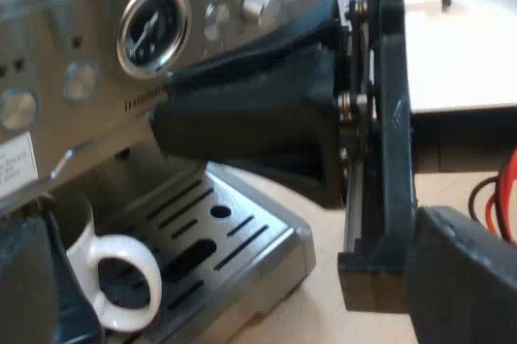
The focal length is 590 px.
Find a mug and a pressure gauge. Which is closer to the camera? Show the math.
Mug: at (86, 247), depth ≈ 35.0 cm
Pressure gauge: at (155, 16), depth ≈ 27.0 cm
Comparison: 27.0 < 35.0
Closer to the camera: pressure gauge
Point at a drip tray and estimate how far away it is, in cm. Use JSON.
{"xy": [231, 251], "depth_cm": 46.4}
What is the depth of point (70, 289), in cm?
25.5
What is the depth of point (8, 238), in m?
0.104
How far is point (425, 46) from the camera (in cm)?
17.6
